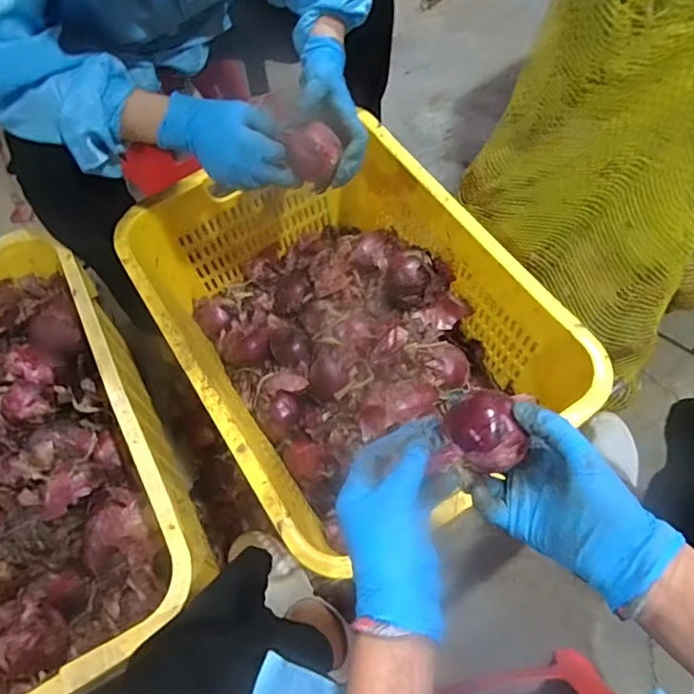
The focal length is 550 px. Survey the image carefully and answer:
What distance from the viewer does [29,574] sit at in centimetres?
67.9

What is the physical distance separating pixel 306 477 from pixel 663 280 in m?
0.56

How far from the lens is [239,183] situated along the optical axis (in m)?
0.63

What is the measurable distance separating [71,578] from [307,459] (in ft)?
1.11

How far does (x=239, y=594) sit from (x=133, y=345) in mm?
535

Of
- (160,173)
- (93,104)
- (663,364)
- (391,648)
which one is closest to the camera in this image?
(391,648)

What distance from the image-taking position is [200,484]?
3.051ft

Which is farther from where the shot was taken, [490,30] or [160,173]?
[490,30]

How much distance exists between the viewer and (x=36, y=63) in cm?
57.1

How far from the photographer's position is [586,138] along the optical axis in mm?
675

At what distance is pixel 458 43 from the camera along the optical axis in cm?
138.7

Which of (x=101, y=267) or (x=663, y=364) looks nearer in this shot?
(x=101, y=267)

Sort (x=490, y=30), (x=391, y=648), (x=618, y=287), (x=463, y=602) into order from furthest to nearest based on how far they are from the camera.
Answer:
1. (x=490, y=30)
2. (x=463, y=602)
3. (x=618, y=287)
4. (x=391, y=648)

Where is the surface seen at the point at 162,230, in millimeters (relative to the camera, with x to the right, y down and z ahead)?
(-283, -179, 845)

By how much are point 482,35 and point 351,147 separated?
99.1 cm

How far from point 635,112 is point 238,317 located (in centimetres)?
67.0

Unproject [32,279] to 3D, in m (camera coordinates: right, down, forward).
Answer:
(-0.482, -0.103, 0.843)

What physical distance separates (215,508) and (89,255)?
446 mm

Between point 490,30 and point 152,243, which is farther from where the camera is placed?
point 490,30

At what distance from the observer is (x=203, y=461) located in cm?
94.4

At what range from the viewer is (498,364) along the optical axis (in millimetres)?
869

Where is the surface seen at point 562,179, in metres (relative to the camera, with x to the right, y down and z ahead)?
(0.280, -0.217, 0.713)

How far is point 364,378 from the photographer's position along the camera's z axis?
846 mm
